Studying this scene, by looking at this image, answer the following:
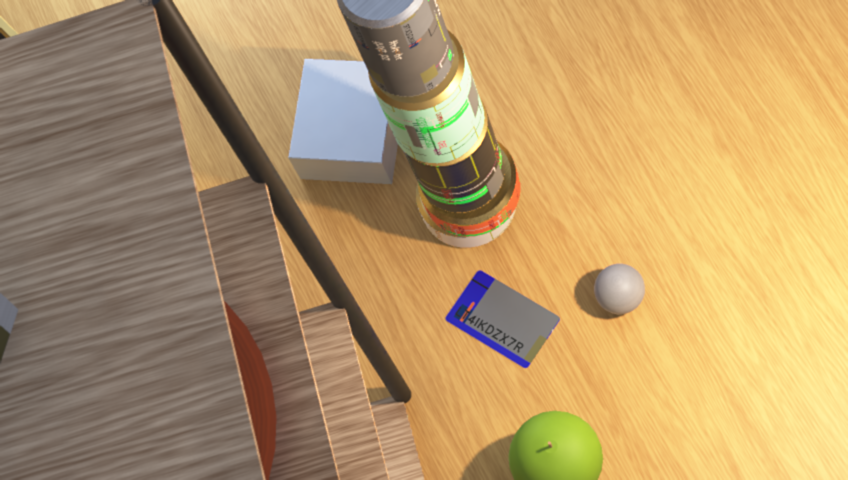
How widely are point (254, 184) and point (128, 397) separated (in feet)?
1.06

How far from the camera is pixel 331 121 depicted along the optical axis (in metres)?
1.82

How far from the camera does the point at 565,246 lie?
5.880 feet

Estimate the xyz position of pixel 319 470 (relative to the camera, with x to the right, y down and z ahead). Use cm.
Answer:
(-6.2, 13.8, 123.7)

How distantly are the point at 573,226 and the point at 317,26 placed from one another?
0.32 m

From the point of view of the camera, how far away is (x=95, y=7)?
6.427 ft

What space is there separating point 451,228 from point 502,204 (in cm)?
5.0

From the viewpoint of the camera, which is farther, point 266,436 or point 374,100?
point 374,100

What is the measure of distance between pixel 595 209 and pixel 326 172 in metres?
0.24

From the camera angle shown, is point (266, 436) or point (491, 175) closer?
point (266, 436)

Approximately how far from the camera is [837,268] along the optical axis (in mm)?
1743

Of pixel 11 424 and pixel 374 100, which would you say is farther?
pixel 374 100

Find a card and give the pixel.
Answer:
(502, 319)

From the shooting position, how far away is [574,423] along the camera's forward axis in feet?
5.48

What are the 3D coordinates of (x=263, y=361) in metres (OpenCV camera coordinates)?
(-0.097, 0.073, 1.253)

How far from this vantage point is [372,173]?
5.977 ft

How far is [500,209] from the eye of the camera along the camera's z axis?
1742 millimetres

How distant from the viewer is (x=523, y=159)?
5.998 feet
